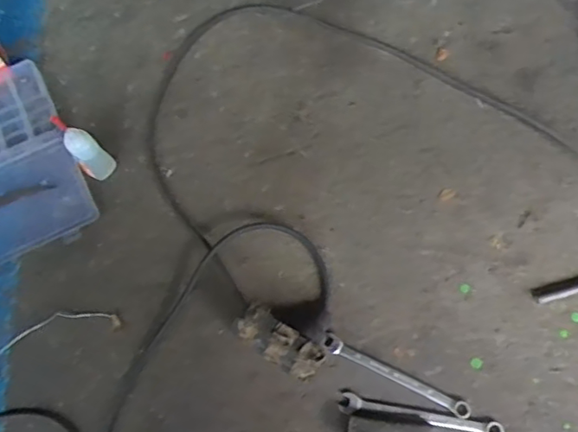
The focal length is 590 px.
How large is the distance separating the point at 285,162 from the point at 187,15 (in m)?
0.217

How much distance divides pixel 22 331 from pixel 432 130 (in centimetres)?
50.7

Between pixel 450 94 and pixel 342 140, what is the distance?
0.140 meters

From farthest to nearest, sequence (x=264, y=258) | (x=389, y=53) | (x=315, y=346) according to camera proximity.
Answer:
(x=389, y=53), (x=264, y=258), (x=315, y=346)

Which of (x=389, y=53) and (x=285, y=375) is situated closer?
(x=285, y=375)

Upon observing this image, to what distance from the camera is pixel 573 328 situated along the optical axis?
0.602 metres

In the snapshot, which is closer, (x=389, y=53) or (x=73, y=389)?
(x=73, y=389)

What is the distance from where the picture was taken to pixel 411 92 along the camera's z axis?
2.329 ft

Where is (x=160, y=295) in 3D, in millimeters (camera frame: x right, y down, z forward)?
(-136, 84, 619)

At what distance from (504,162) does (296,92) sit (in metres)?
0.253

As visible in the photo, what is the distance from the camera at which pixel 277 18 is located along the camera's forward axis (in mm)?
714

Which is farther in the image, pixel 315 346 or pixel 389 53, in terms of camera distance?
pixel 389 53

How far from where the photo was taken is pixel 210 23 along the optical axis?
2.350ft

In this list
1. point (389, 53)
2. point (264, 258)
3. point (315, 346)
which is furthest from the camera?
point (389, 53)

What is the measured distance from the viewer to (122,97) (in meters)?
0.674

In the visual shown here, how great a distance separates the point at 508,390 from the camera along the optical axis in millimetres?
588

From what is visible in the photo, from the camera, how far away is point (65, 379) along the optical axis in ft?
2.009

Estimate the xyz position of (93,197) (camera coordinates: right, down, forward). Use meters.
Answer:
(-0.224, -0.021, 0.672)

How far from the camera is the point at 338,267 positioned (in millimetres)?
631

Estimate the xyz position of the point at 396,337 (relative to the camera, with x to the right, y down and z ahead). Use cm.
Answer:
(11.2, 12.6, 60.8)

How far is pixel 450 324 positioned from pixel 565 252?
15.2 centimetres

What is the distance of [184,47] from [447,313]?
43.7 centimetres

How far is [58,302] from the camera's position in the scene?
631 mm
